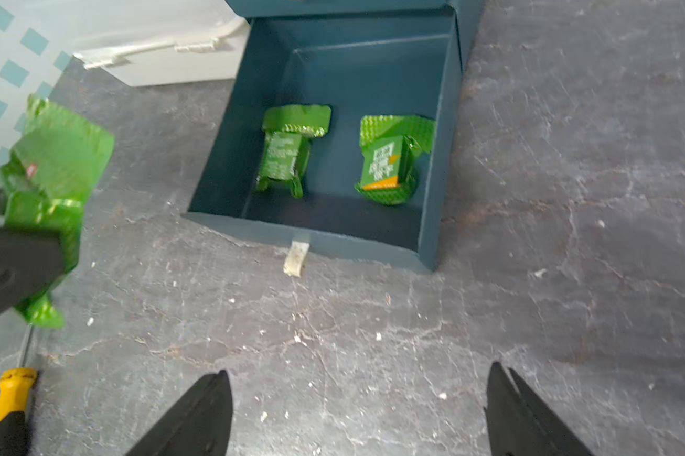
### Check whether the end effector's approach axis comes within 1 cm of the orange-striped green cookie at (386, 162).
Nope

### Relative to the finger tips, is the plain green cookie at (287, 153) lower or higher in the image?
In the image, the plain green cookie at (287, 153) appears higher than the finger tips.

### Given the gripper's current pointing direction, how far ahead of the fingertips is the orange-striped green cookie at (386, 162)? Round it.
Roughly 19 cm ahead of the tips.

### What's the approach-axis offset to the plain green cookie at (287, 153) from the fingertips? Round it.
24 cm.

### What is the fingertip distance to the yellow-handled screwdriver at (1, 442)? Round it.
Distance is 41 cm.

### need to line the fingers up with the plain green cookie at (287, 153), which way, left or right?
Left, judging by the image.

